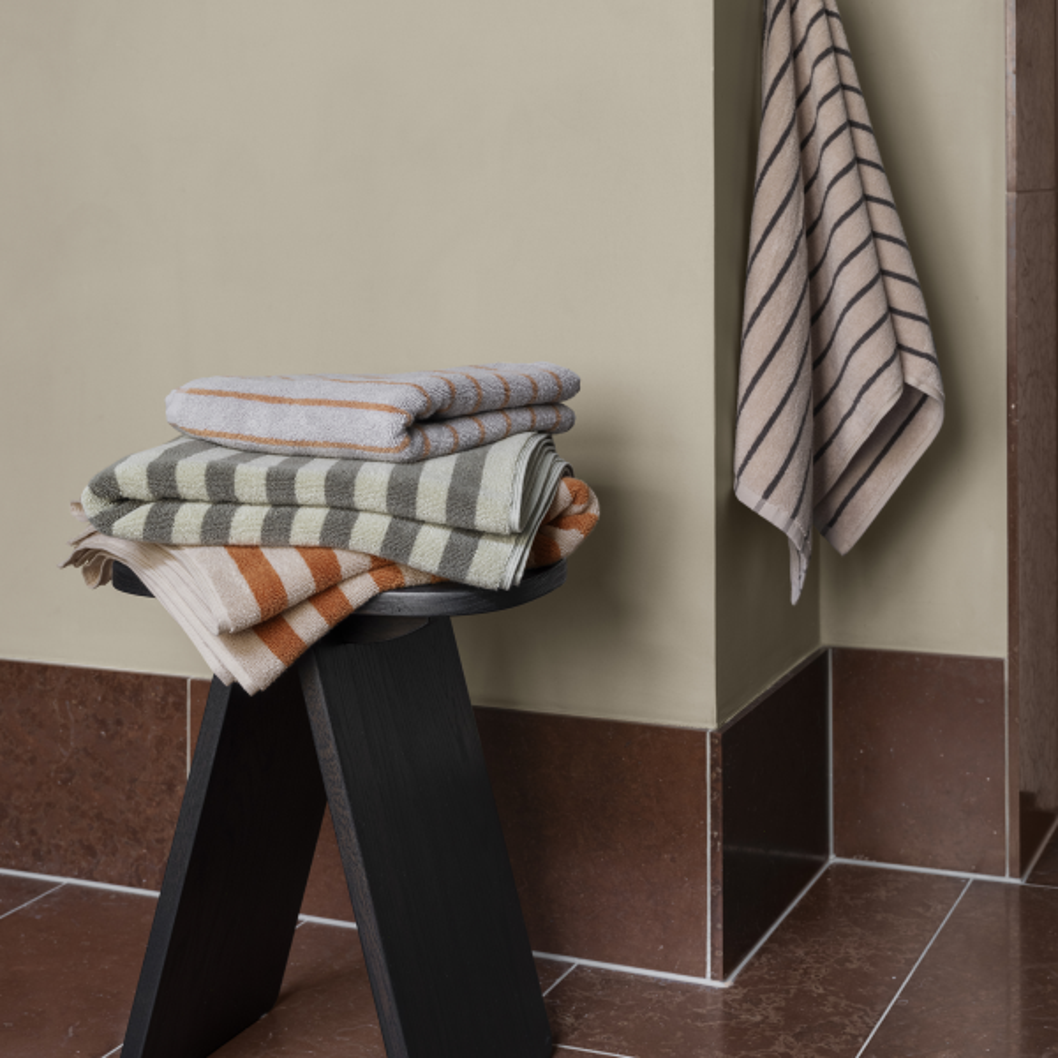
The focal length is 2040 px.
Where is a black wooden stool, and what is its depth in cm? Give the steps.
Position in the image: (387, 833)
Endpoints: (217, 1048), (415, 589)
Size in pixels = √((415 − 217)² + (1048 − 589)²) = 500 px
Physical size ≈ 42.0 cm
Distance = focal length × physical size ÷ size in pixels = 2040 × 42.0 ÷ 500 = 171.4 cm
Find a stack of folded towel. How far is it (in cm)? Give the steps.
Position in the image: (335, 501)
Endpoints: (71, 559), (558, 454)
Size in pixels = √((558 − 71)² + (559 − 454)²) = 498 px
Physical size ≈ 38.0 cm
Distance = focal length × physical size ÷ size in pixels = 2040 × 38.0 ÷ 498 = 155.7 cm
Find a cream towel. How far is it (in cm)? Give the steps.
Position in the image: (286, 584)
Endpoints: (90, 584), (582, 542)
Size in pixels = √((582 − 90)² + (584 − 542)²) = 494 px
Physical size ≈ 37.4 cm
Distance = focal length × physical size ÷ size in pixels = 2040 × 37.4 ÷ 494 = 154.4 cm
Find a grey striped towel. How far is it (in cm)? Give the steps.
Position in the image: (339, 505)
Endpoints: (81, 498), (547, 508)
Size in pixels = √((547 − 81)² + (508 − 498)²) = 466 px
Physical size ≈ 35.4 cm
Distance = focal length × physical size ÷ size in pixels = 2040 × 35.4 ÷ 466 = 155.0 cm
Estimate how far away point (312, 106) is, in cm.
200.7
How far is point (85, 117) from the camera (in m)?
2.11
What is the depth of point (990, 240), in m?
2.14
